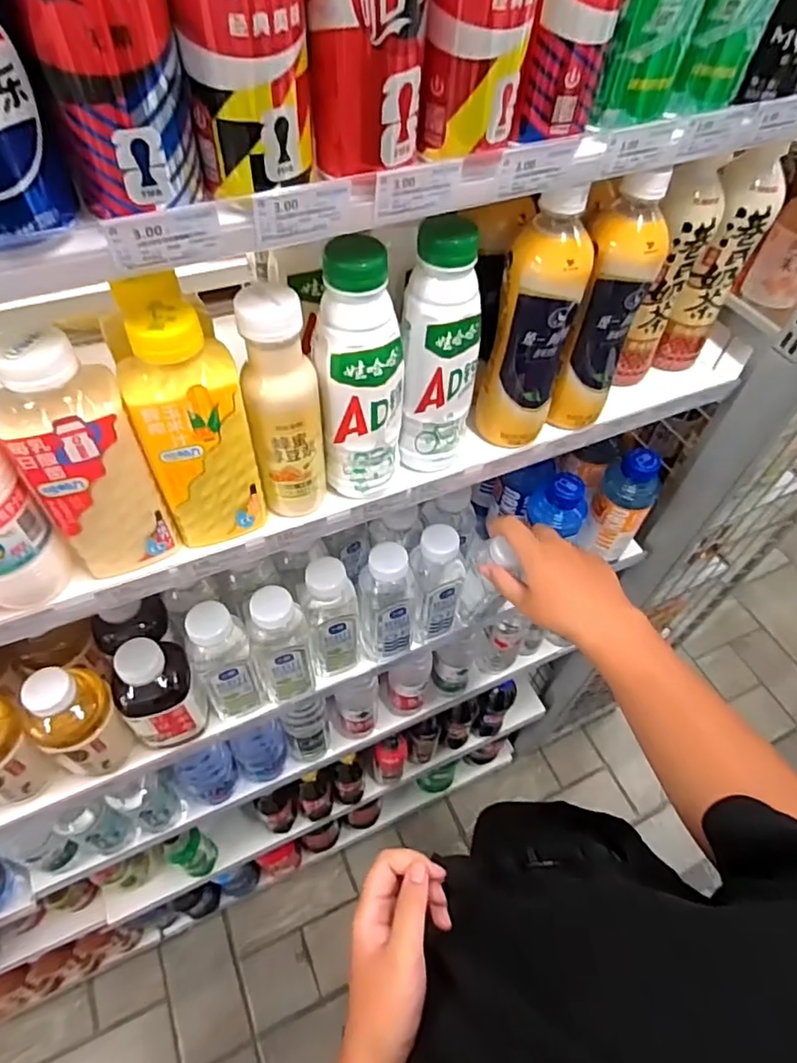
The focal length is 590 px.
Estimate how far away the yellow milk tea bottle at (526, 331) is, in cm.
46.9
